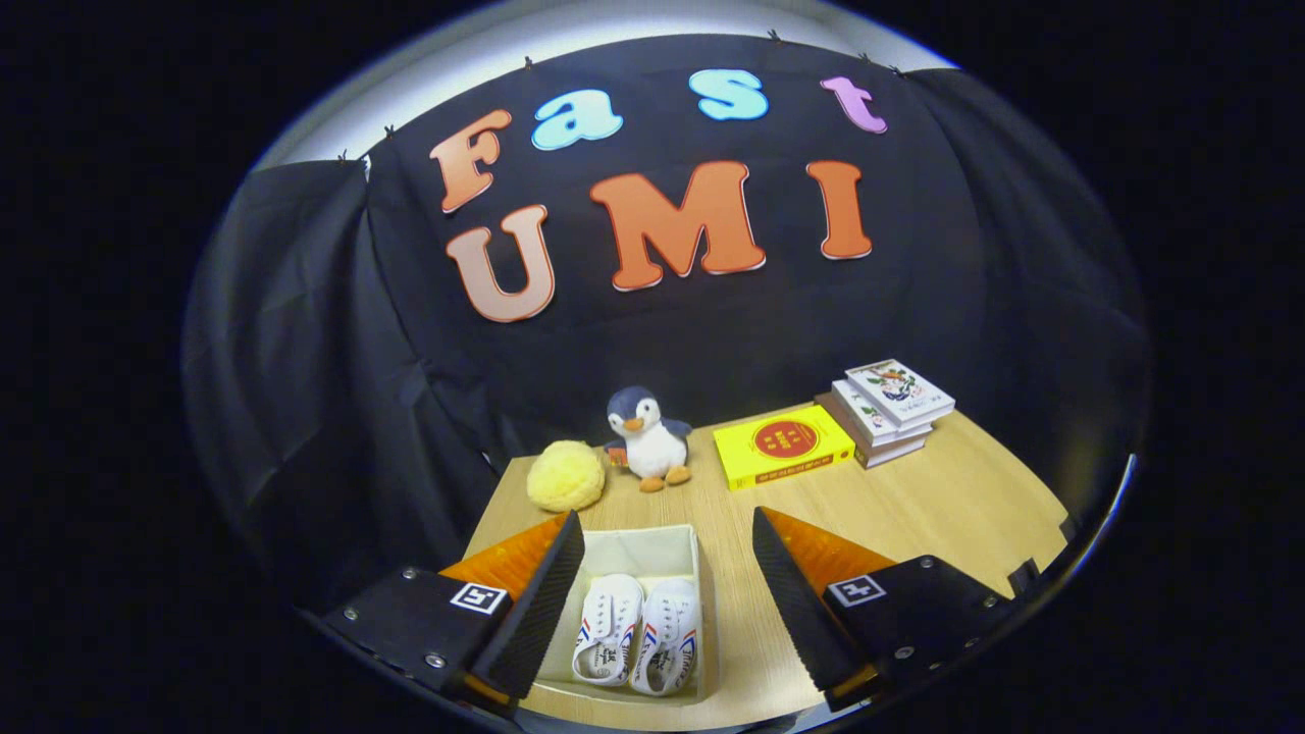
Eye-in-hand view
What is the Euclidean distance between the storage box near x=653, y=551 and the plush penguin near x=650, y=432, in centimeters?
~28.0 cm.
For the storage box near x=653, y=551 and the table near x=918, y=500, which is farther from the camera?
The table.
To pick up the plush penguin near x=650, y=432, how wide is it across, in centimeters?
~12.2 cm.
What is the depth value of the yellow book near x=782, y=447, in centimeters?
~61.9 cm.
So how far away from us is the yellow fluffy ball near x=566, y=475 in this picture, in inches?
~22.5 in.
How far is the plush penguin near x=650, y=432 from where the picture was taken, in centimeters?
~61.3 cm.
